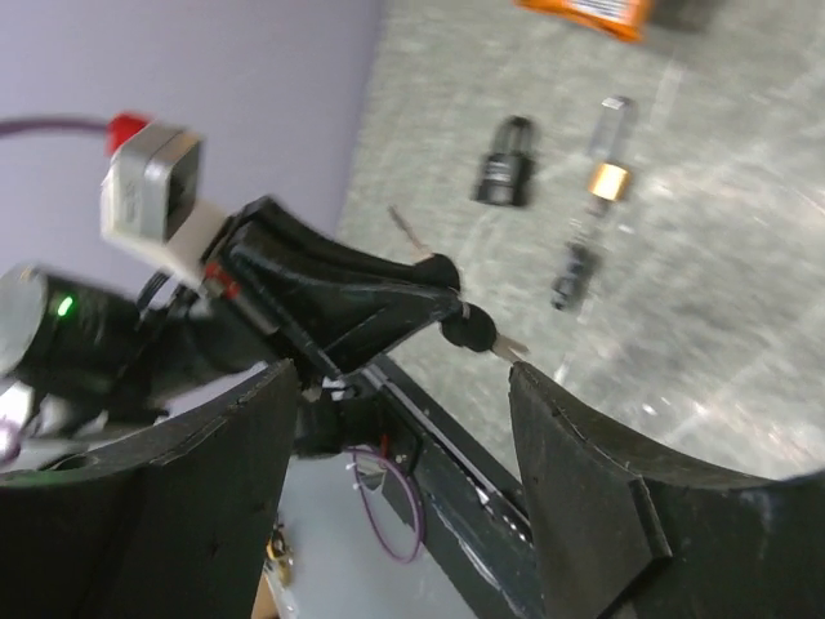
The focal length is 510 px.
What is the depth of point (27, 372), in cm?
22.9
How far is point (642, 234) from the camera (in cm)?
39.3
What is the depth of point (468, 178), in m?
0.571
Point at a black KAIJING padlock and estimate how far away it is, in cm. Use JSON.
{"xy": [508, 164], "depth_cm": 48.7}
